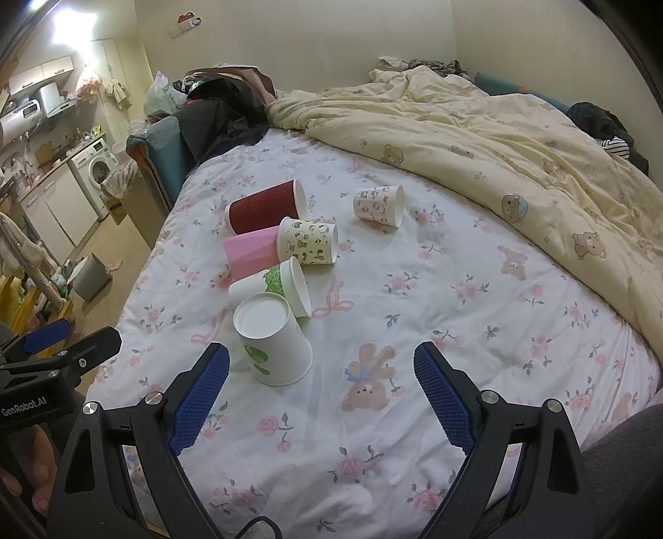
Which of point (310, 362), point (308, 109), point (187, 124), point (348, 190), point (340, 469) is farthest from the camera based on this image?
point (308, 109)

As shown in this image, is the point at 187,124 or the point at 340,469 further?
the point at 187,124

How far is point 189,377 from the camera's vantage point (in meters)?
0.081

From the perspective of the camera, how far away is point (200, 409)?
7.8 centimetres

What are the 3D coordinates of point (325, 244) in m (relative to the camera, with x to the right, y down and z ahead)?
(0.005, -0.040, 0.321)

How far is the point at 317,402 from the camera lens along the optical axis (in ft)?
0.749

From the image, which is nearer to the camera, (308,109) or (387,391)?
(387,391)

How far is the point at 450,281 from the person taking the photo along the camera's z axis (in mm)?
304

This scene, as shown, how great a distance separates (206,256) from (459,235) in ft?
1.357

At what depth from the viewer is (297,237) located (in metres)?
0.324

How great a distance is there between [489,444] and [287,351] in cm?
19.1

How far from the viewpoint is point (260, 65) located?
111.8 centimetres

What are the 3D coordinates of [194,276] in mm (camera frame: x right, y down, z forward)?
(-201, 0, 372)

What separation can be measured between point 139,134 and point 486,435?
28.89 inches

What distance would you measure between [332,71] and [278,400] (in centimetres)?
165.5

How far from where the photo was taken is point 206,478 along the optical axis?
0.166 metres

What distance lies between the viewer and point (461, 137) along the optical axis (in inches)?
18.63

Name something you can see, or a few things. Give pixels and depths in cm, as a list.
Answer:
- pink faceted cup (251, 251): 32.6 cm
- dark red ribbed cup (265, 207): 37.4 cm
